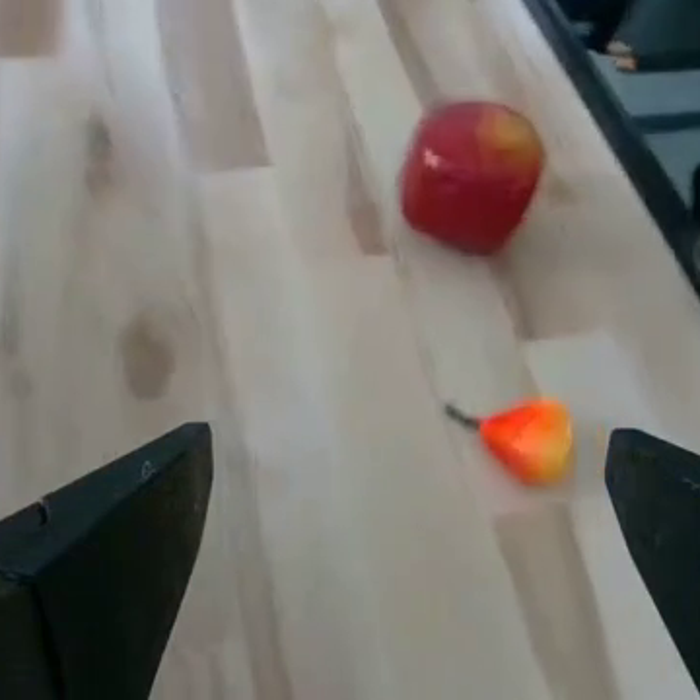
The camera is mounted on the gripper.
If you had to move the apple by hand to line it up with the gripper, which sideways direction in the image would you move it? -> left
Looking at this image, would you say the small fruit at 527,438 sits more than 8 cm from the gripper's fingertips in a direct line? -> Yes.
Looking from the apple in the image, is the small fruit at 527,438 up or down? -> down
